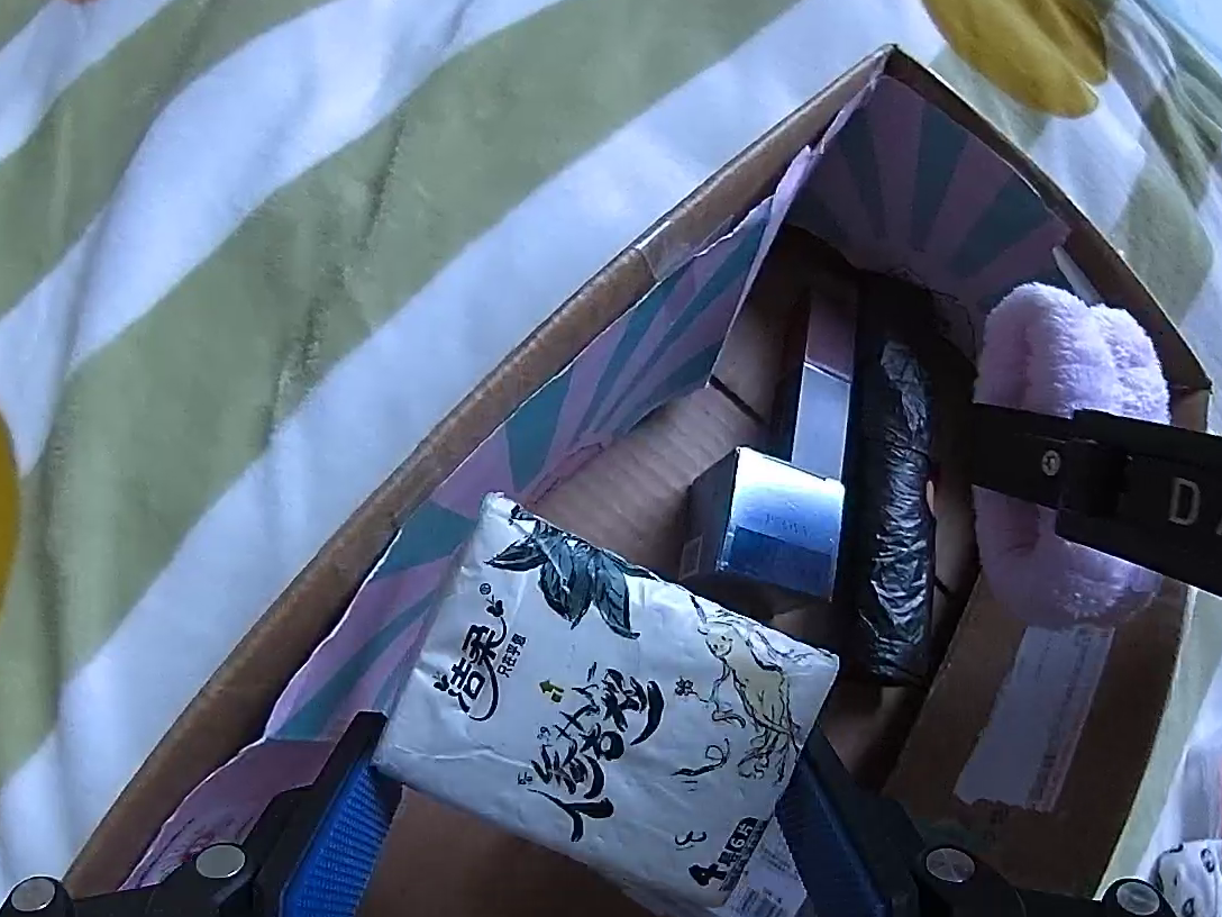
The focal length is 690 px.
For a two-finger grasp, how wide is the white tissue pack? Tell me briefly.
My estimate is 5.7 cm.

So how far is the white tissue pack at (600, 719) from the flowered striped blanket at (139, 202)? Tell me briefly.
My estimate is 25.0 cm.

Tell me which of the open cardboard box and the flowered striped blanket sits nearer to the lens. Tell me briefly.
The open cardboard box, it seems.

Along the viewing direction, how far away is the blue-silver carton? Tell me briefly.
The depth is 19.2 cm.

